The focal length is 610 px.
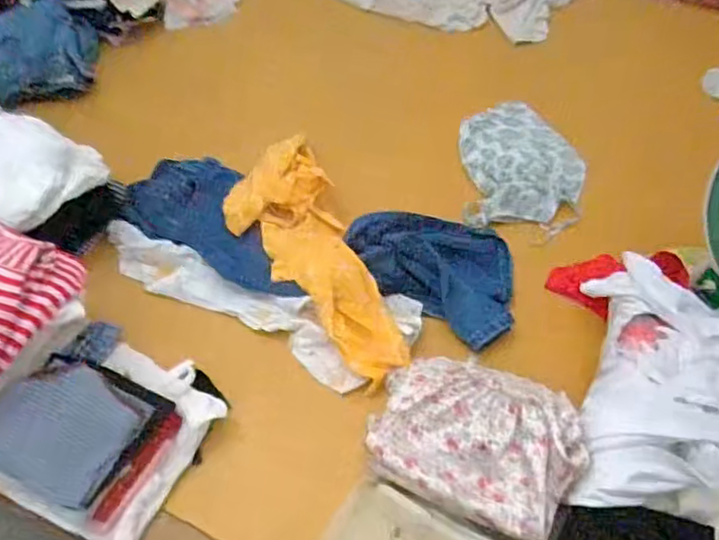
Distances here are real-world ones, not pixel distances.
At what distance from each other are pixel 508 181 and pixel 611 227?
0.494 meters

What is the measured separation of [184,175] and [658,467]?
846 millimetres

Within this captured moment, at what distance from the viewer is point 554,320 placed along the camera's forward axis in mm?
1056

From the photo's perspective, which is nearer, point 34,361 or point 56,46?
point 34,361

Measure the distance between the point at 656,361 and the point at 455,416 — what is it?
0.276 meters

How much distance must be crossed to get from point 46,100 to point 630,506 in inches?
48.87

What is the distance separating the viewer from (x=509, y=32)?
4.779 feet

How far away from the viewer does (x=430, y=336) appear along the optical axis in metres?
0.964

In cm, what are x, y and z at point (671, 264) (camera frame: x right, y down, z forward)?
(49.7, -0.9, 97.3)

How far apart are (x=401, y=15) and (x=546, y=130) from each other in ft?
1.615

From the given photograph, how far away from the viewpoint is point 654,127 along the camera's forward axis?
1.377 metres

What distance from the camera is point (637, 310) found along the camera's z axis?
0.914 meters

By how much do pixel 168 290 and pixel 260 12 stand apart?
81.0 centimetres

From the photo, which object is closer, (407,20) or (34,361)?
(34,361)

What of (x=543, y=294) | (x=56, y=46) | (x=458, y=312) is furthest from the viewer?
(x=56, y=46)

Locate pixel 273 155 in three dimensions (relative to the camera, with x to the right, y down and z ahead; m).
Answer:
(-0.159, -0.209, 1.121)

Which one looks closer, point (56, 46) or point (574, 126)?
point (56, 46)

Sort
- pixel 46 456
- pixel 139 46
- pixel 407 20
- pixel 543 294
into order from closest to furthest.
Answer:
pixel 46 456
pixel 543 294
pixel 139 46
pixel 407 20

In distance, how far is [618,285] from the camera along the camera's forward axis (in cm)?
94.8

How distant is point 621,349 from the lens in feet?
2.771

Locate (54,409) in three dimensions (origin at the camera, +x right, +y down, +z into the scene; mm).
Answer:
(-372, 170, 745)

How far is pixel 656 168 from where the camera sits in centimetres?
138.6

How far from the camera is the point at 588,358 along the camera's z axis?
101.3 cm
